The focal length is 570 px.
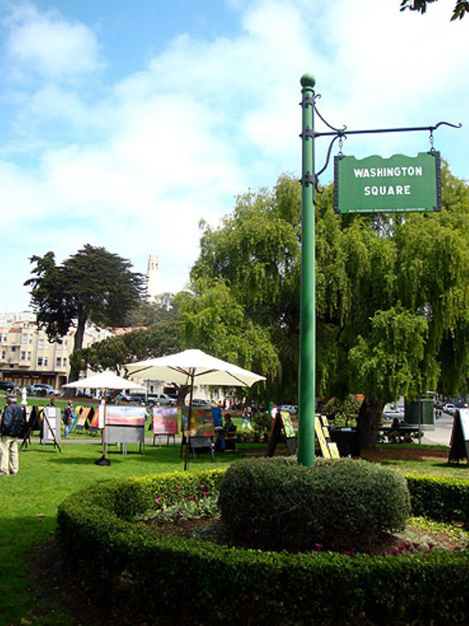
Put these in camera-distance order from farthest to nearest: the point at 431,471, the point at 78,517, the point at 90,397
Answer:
the point at 90,397 > the point at 431,471 > the point at 78,517

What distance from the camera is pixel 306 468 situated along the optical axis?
21.0 feet

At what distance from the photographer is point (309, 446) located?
6.79 metres

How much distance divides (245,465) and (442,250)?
12598 millimetres

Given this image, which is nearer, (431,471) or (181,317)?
(431,471)

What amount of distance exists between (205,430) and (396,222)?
954cm

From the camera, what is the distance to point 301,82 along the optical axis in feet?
25.1

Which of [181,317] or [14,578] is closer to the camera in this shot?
[14,578]

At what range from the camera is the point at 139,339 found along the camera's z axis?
69.5 meters

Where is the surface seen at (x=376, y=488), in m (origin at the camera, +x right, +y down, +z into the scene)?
(1.57, 1.93, 6.26)

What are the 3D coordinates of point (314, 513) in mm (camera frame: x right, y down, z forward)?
(850, 2126, 6040)

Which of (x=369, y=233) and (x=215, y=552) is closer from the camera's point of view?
(x=215, y=552)

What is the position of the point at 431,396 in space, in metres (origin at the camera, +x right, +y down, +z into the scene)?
(14.29, 6.07, 41.13)

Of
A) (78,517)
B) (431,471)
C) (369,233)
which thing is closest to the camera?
(78,517)

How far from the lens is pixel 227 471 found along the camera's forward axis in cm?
679

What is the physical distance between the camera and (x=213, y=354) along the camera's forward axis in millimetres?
17644

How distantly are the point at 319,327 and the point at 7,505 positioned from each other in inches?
501

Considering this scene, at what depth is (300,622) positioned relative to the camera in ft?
15.1

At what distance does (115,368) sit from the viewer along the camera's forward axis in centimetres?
6813

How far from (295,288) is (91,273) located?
4292 cm

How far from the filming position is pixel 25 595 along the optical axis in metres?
5.41

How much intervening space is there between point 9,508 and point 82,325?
173 ft

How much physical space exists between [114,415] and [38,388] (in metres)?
60.2
